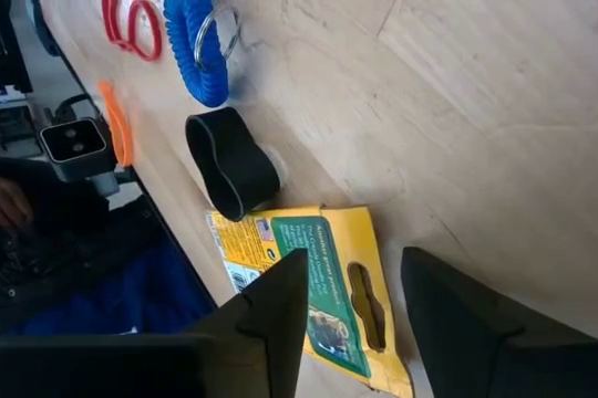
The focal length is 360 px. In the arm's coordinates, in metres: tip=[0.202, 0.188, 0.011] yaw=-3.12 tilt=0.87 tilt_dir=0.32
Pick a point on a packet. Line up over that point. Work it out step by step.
Packet: pixel (318, 289)
Where the gripper would land: (364, 254)
Error right in the image ≈ -0.016 m
Error up in the image ≈ -0.024 m
Image right, in the arm's axes = (cos(yaw), sin(yaw)) = (cos(-3.12), sin(-3.12)) = (-1.000, -0.022)
Image up, in the arm's axes = (-sin(yaw), cos(yaw)) = (0.022, -1.000)
Move = error right · image right + error up · image up = -0.016 · (-1.000, -0.022) + (-0.024) · (0.022, -1.000) = (0.015, 0.024) m
New position = tip + move = (0.202, 0.188) + (0.015, 0.024) = (0.217, 0.212) m
Length of the move = √(0.015² + 0.024²) = 0.028 m
Lined up already (within 0.02 m)? 0.028 ≥ 0.02, so no
